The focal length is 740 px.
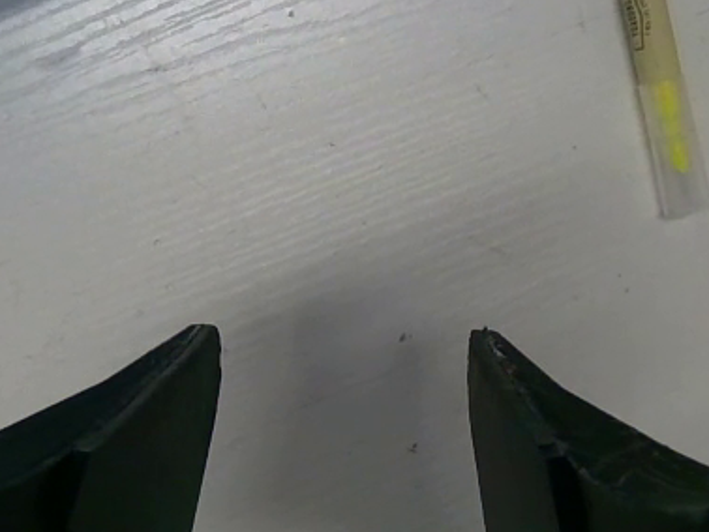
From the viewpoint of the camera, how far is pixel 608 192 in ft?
0.689

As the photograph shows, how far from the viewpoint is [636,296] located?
217 millimetres

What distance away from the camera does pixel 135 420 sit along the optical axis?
9.9 cm

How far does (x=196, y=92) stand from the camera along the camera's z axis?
0.197 meters

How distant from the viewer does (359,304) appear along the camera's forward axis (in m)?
0.212

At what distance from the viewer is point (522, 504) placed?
94 mm

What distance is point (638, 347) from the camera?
220mm

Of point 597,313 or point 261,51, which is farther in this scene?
point 597,313

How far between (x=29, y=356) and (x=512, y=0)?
16.7cm

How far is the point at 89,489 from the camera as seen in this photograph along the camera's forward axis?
0.083 meters

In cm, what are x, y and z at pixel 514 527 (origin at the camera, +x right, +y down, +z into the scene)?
(2.2, 3.5, 9.9)

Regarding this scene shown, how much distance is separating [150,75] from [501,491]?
0.143 metres

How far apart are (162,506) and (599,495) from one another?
0.229 feet

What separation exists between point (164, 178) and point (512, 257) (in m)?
0.100

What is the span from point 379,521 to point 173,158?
125mm

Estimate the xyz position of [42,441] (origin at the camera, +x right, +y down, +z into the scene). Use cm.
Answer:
(-3.7, 2.1, 8.7)

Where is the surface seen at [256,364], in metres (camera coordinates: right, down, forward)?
(-0.028, 0.028, 0.213)

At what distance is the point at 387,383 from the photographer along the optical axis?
21.7cm

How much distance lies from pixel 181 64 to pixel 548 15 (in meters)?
0.100
